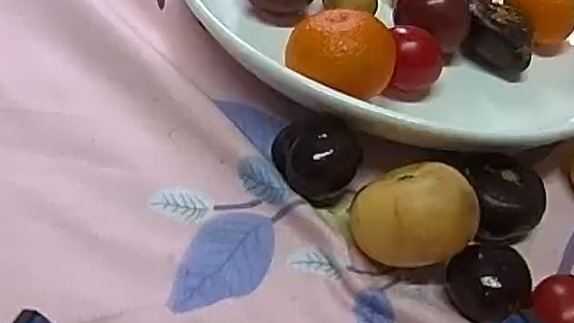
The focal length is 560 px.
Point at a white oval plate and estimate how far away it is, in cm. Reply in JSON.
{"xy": [569, 90], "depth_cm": 27.5}
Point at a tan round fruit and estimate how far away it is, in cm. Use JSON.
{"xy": [412, 216], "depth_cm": 18.0}
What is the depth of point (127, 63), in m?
0.253
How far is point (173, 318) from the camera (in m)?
0.177
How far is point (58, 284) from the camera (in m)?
0.178
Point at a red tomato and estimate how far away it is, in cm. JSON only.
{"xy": [563, 302], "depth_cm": 17.1}
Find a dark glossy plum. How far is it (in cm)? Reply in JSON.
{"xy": [488, 278], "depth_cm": 18.0}
